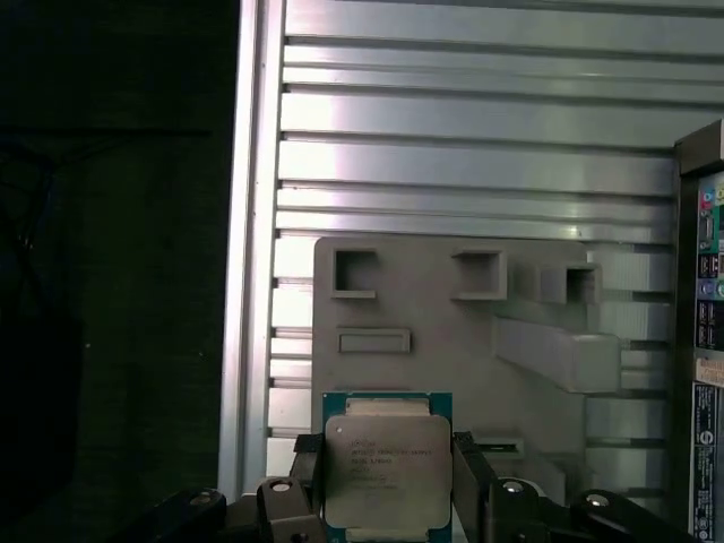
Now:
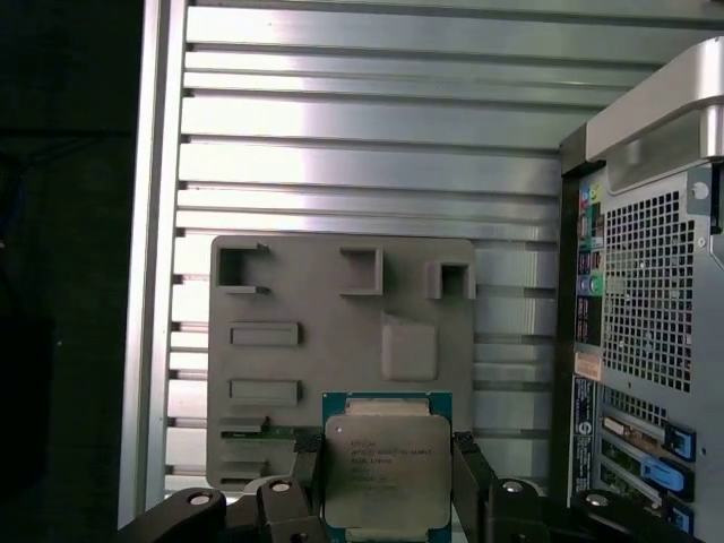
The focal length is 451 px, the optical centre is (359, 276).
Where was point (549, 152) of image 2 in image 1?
[662, 151]
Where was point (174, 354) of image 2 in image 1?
[274, 361]
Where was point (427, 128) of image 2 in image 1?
[535, 126]
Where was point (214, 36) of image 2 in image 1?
[314, 29]
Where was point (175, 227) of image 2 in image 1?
[275, 228]
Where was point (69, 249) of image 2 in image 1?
[98, 250]
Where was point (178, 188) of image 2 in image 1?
[277, 187]
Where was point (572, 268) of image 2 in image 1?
[692, 271]
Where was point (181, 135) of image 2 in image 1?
[280, 132]
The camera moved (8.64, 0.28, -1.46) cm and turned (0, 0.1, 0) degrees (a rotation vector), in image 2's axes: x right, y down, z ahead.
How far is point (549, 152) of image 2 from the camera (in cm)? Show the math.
Same point in image 1: (662, 151)
Lens distortion: small
With the camera's turn undone = (662, 151) rotated by (0, -0.1, 0) degrees = (661, 151)
Disparity in x = 661 - 549 = 112 px
Pixels from centre = 661 - 359 = 302 px
Depth = (focal length * move right - pixels from centre * move ahead) / disparity = (451 * 8.64 - 302 * (-1.46)) / 112 = (3896.64 - (-440.92)) / 112 = 4337.56 / 112 = 38.7 cm
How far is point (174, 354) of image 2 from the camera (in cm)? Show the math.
Same point in image 1: (274, 361)
Lens distortion: small
With the camera's turn undone = (274, 361) rotated by (0, -0.1, 0) degrees = (273, 361)
Disparity in x = 273 - 174 = 99 px
Pixels from centre = 273 - 359 = -86 px
Depth = (focal length * move right - pixels from centre * move ahead) / disparity = (451 * 8.64 - (-86) * (-1.46)) / 99 = (3896.64 - 125.56) / 99 = 3771.08 / 99 = 38.1 cm
